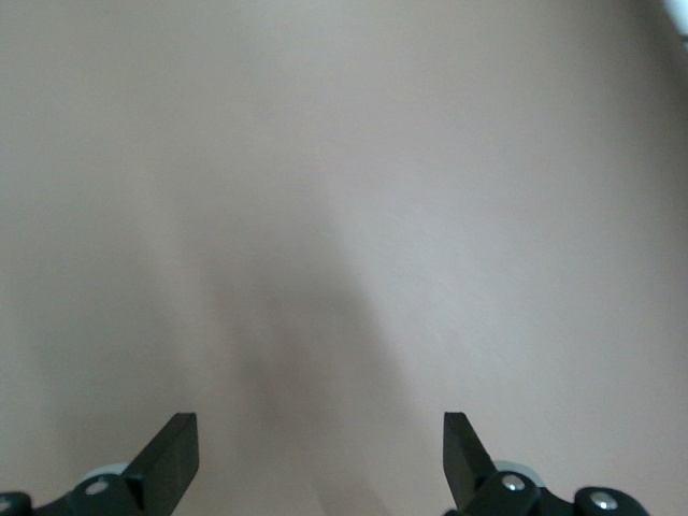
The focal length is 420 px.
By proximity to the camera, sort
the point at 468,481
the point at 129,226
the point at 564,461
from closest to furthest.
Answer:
1. the point at 468,481
2. the point at 564,461
3. the point at 129,226

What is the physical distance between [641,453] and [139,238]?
47.3cm

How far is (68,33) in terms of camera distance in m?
0.403

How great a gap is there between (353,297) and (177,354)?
16.7 cm

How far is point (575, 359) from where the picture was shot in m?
0.348

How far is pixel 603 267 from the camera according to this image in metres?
0.351

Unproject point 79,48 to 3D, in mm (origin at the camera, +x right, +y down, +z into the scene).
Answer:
(-261, -208, 402)

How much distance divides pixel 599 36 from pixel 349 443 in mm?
417

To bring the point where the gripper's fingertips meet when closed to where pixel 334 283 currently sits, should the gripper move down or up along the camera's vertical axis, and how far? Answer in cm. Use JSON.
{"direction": "up", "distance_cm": 4.4}

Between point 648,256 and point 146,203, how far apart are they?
0.446 m

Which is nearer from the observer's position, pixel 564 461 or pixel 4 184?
pixel 564 461

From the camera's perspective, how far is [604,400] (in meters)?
0.344

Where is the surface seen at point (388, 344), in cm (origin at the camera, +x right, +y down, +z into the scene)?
(3.6, 7.1, 36.2)

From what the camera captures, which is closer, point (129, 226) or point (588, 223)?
point (588, 223)

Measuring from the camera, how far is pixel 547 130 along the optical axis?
0.362 metres

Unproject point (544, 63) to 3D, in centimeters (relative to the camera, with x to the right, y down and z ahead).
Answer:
(17.4, -17.6, 36.5)

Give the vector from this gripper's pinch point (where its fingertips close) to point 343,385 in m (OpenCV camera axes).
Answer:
(0.007, 0.044, 0.198)

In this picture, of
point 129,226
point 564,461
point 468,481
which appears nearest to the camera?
point 468,481

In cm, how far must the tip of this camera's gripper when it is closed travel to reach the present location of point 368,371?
20.2

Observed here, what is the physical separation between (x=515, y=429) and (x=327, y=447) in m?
0.161

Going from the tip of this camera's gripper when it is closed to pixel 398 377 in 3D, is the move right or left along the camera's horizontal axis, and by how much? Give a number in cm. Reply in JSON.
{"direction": "right", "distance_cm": 5.4}

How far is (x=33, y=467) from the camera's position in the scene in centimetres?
38.0

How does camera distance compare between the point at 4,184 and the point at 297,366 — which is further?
the point at 4,184

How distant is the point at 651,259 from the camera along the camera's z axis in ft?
1.142

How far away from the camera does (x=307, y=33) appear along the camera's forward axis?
38.4 centimetres

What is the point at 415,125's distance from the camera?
0.371m

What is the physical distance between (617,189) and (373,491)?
0.332 meters
